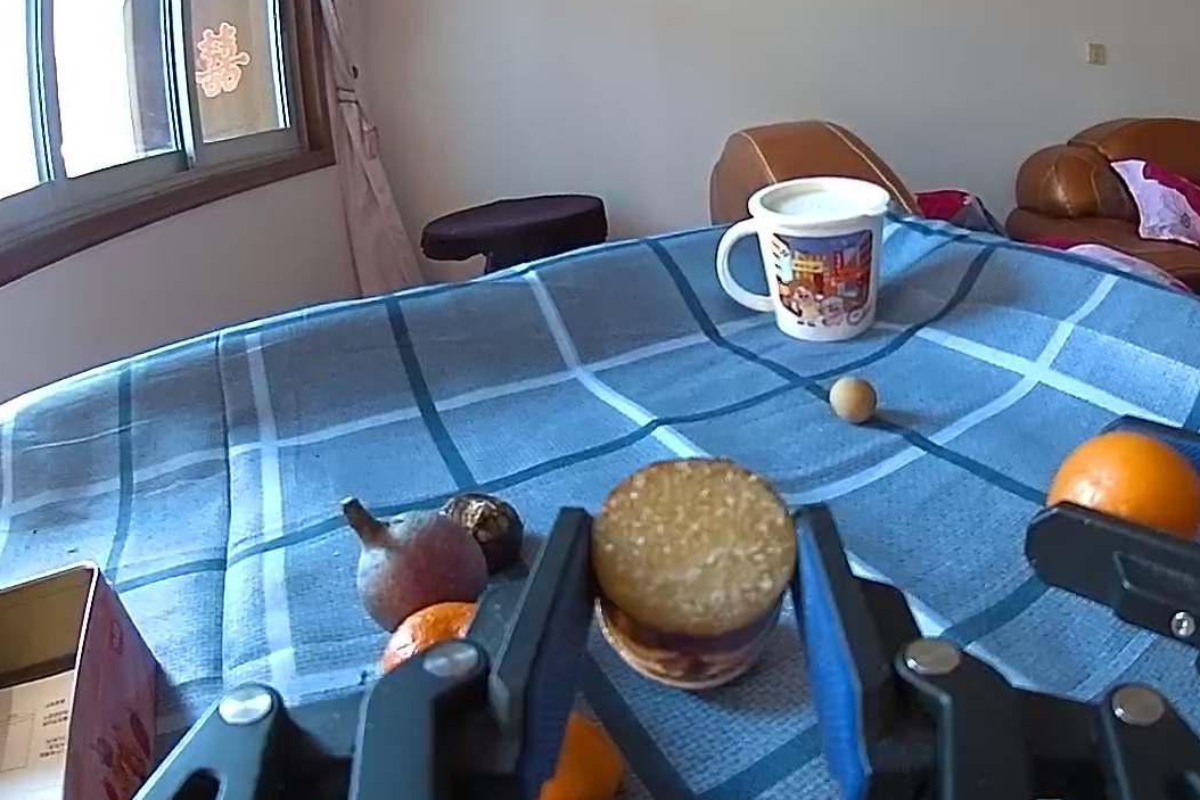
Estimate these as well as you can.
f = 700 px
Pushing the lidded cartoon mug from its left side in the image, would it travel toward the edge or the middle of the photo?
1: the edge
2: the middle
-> 1
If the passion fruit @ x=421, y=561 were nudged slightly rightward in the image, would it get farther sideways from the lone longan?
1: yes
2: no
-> 2
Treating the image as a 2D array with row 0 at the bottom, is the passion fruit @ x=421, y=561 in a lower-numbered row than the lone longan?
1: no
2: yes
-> 2
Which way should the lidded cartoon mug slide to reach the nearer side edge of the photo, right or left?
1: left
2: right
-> 2
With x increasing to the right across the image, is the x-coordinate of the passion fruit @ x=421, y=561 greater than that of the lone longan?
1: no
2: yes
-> 1
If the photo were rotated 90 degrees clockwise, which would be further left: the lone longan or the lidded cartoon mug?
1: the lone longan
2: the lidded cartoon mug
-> 1
